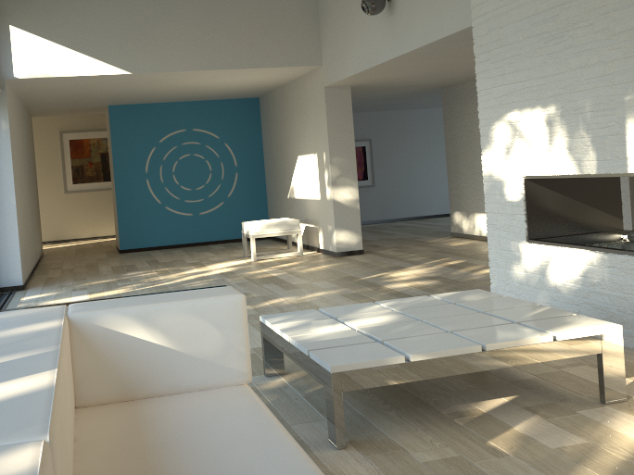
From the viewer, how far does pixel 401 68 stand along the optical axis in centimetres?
803

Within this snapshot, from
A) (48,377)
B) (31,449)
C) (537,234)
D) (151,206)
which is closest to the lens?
(31,449)

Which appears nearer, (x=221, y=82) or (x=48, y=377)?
(x=48, y=377)

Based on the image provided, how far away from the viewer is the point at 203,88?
35.0 ft

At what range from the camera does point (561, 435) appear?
3.01 meters

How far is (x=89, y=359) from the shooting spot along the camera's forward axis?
243cm

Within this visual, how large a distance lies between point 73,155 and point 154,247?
430cm

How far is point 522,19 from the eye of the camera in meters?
4.85

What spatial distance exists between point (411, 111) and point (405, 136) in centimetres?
46

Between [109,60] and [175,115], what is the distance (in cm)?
362

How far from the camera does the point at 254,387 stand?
398 centimetres

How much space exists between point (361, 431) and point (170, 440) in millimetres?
1271

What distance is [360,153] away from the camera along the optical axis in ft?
46.6

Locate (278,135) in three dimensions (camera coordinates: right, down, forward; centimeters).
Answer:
(-55, -145, 1161)

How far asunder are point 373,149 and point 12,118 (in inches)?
272

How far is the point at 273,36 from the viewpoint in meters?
9.10

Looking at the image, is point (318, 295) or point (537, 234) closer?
point (537, 234)

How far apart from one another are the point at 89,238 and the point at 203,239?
4175 millimetres

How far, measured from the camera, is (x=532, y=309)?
380 centimetres

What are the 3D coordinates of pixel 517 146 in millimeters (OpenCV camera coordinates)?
(1232, -559, 5052)

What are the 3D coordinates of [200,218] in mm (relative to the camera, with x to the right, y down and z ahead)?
(-1765, -283, 12434)

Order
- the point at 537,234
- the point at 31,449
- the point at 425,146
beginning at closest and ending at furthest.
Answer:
the point at 31,449 < the point at 537,234 < the point at 425,146

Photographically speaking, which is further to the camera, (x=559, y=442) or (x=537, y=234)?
(x=537, y=234)
